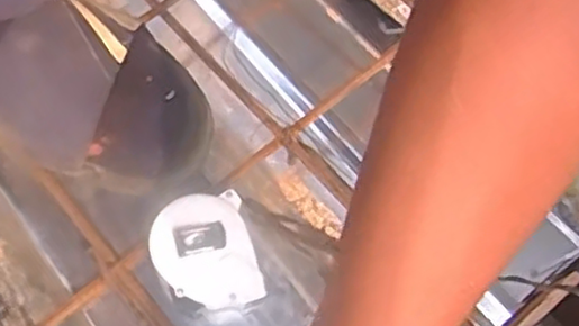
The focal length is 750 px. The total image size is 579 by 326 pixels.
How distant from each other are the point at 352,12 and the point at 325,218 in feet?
0.605

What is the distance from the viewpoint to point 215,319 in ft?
1.638

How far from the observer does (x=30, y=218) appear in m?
0.511

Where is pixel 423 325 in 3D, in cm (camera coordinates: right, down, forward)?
(4.7, 5.8, 27.5)

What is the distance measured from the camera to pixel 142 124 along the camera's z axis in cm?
50.9

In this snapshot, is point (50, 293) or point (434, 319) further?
point (50, 293)

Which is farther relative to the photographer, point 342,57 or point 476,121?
point 342,57

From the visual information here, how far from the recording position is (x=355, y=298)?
0.285 m

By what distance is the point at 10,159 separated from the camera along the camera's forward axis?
523 mm

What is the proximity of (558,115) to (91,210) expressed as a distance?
0.355 meters

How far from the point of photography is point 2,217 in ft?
1.845

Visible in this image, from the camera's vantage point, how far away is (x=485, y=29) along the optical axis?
0.796 feet

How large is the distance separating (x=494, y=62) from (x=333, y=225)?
33.1 cm

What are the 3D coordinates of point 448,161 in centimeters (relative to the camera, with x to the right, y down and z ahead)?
(5.4, -0.1, 26.3)

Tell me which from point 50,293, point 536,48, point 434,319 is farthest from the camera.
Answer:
point 50,293

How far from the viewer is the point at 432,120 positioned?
0.860 feet

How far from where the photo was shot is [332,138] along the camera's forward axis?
0.599 metres

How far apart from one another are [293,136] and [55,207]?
0.569 feet

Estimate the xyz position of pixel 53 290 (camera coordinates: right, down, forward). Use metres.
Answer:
(-0.172, 0.093, 0.540)

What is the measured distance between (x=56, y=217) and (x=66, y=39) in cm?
12.2

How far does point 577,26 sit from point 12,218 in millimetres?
451

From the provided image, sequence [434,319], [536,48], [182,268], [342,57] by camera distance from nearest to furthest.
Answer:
[536,48] → [434,319] → [182,268] → [342,57]

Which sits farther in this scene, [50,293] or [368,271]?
[50,293]
